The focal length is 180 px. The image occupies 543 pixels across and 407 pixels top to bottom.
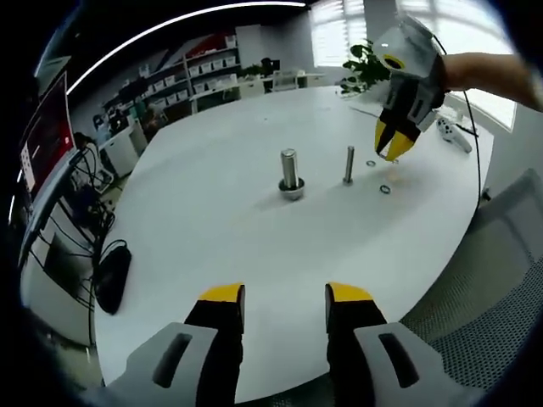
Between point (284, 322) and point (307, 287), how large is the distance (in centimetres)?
4.1

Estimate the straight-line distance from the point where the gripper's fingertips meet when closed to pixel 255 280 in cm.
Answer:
6.1

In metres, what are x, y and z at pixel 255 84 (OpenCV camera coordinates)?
(-0.449, -2.116, 2.565)

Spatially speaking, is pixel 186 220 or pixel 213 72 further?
pixel 213 72

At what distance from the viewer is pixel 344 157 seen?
32.3 centimetres

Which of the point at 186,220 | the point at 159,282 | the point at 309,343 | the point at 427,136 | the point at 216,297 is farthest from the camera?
the point at 427,136

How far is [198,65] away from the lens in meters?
3.580

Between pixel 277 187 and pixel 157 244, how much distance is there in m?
0.209

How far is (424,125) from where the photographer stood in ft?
0.488

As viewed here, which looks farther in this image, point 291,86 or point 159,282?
point 291,86

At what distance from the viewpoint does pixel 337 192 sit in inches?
9.99

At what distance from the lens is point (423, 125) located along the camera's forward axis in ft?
0.491

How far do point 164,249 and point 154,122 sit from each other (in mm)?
4649

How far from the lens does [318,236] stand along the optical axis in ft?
0.668

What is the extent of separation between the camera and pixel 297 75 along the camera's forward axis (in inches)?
103.13

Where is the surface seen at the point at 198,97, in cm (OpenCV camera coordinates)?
(-142.5, -186.5, 239.9)

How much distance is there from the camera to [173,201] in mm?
288

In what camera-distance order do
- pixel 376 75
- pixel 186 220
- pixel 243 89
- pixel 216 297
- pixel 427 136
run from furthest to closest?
1. pixel 243 89
2. pixel 376 75
3. pixel 427 136
4. pixel 186 220
5. pixel 216 297

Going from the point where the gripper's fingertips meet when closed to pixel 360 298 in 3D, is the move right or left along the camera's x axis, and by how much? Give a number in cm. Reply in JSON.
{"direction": "right", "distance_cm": 4.7}

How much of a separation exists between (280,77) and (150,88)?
412.5 cm

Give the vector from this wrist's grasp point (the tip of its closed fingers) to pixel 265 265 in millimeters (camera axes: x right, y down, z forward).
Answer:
(-14, 13, 61)

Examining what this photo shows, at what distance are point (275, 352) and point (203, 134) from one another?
2.038 feet

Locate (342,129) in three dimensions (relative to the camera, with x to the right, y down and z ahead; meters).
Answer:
(0.161, -0.205, 0.427)

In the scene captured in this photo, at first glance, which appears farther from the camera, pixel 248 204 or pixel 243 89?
pixel 243 89

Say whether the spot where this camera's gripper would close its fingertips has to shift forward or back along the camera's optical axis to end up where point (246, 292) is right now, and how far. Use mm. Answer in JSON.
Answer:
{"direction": "forward", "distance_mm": 40}

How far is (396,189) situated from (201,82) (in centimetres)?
573.3

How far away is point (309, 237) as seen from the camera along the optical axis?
0.204m
